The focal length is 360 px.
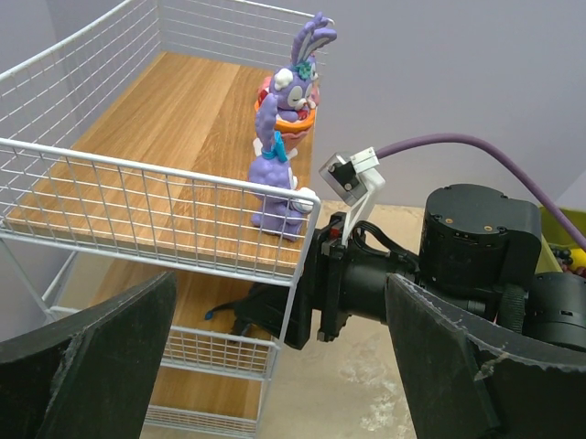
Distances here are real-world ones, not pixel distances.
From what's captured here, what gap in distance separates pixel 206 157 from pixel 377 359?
0.509 m

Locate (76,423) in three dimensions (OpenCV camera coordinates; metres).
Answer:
(-0.051, 0.046, 0.080)

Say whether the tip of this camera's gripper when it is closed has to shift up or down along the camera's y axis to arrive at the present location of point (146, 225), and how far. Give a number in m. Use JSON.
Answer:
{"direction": "up", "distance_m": 0.023}

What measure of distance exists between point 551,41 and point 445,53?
7.86 inches

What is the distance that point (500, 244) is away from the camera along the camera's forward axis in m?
0.211

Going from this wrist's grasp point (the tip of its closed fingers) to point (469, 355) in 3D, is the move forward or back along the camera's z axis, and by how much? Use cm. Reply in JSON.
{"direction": "back", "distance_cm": 7.1}

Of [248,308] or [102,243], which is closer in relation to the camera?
[102,243]

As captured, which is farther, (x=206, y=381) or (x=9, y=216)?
(x=206, y=381)

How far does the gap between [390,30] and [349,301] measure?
1.779 ft

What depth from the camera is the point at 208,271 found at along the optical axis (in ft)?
0.756

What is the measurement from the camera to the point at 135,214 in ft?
0.775

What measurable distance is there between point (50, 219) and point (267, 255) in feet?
0.455

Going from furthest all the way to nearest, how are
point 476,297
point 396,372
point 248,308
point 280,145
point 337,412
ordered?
1. point 396,372
2. point 337,412
3. point 248,308
4. point 476,297
5. point 280,145

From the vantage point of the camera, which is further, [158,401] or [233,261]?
[158,401]

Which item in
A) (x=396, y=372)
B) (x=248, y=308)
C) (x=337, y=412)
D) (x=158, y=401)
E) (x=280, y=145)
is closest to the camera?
(x=280, y=145)

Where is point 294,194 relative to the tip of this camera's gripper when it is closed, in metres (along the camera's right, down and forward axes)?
(0.006, -0.039, 0.032)

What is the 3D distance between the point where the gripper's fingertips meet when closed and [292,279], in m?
0.084

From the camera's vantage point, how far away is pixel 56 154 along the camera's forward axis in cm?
17.5

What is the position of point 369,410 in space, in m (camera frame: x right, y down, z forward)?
(0.115, 0.307, 0.579)

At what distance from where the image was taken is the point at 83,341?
83 mm

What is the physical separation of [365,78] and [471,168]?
1.248 ft

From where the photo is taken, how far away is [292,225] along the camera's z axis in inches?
9.05

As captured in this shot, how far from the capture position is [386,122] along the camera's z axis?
76.5 cm

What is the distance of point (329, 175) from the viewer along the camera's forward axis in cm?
28.2

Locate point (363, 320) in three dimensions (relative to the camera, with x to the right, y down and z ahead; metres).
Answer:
(0.126, 0.190, 0.691)

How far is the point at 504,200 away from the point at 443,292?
0.237 ft

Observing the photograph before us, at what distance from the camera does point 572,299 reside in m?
0.239
